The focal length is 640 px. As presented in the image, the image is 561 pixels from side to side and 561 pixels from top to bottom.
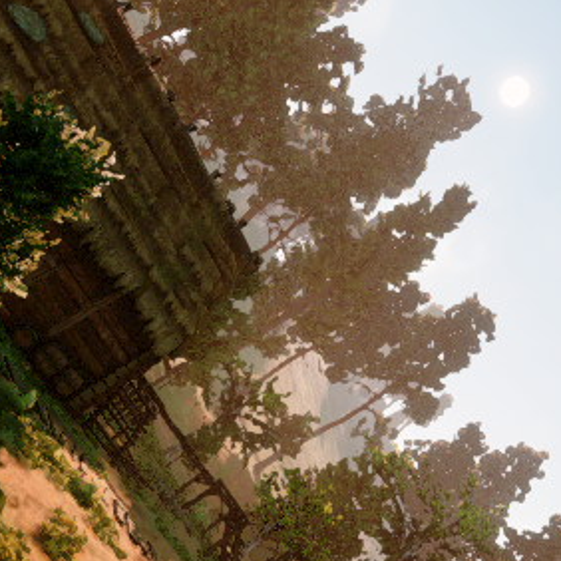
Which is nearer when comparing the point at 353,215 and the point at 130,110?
the point at 130,110

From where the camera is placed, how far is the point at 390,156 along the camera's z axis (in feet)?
207

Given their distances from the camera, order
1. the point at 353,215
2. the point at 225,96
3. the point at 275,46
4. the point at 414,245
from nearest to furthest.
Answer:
the point at 225,96 < the point at 275,46 < the point at 414,245 < the point at 353,215

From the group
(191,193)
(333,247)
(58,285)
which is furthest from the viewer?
(333,247)

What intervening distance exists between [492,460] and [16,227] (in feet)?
242

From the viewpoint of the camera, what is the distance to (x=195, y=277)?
2064cm

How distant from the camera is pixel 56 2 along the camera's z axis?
1874cm

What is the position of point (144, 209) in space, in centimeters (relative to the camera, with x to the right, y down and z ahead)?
(-388, -195, 1921)

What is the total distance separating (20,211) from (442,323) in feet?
215

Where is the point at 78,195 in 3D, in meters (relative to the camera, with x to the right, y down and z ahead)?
(-1.38, -0.56, 4.64)

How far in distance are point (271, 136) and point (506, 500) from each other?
48.6 m

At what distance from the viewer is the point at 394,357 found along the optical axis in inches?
2505

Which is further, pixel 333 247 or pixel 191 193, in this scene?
pixel 333 247

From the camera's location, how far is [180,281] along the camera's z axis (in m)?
19.9

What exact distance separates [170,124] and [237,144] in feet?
93.6

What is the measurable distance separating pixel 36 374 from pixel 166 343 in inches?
142

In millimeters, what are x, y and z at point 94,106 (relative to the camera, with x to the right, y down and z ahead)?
(-5128, -4768, 19002)

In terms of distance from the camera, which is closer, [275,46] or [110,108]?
[110,108]

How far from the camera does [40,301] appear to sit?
1767 centimetres

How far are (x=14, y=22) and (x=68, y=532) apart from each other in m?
12.9

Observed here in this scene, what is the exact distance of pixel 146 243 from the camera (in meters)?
19.0

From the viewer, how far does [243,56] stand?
4492 centimetres

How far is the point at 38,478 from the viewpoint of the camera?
10.6 meters
